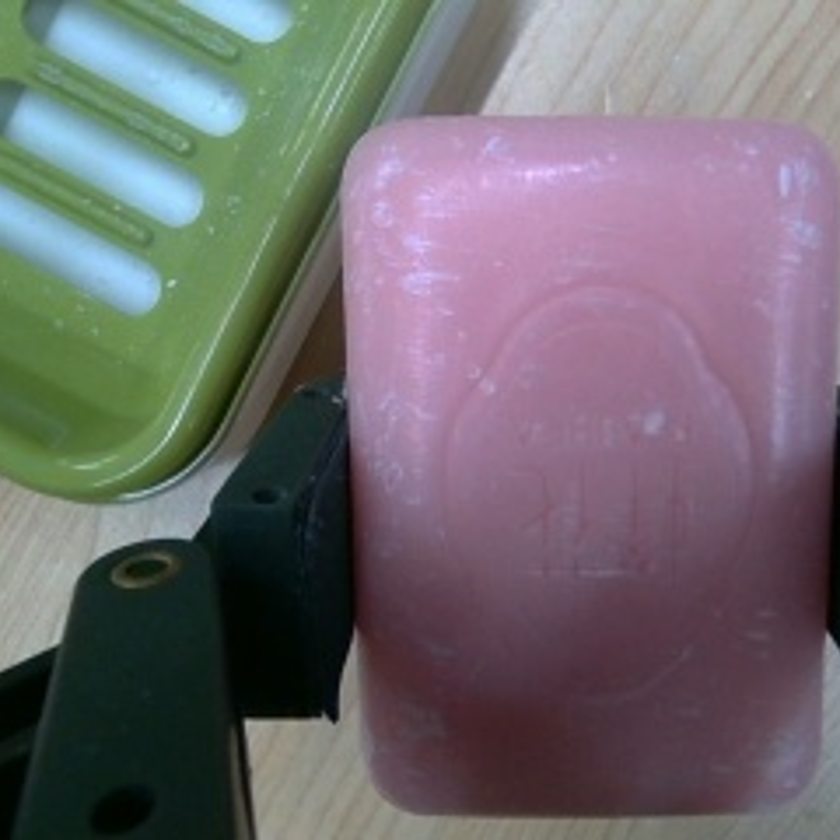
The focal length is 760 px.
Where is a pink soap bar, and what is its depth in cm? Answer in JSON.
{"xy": [589, 257], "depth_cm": 6.7}
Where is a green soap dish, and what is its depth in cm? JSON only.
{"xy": [50, 166], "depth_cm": 13.1}
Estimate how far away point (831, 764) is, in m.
0.150
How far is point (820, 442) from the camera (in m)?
0.071
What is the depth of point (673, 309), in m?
0.068
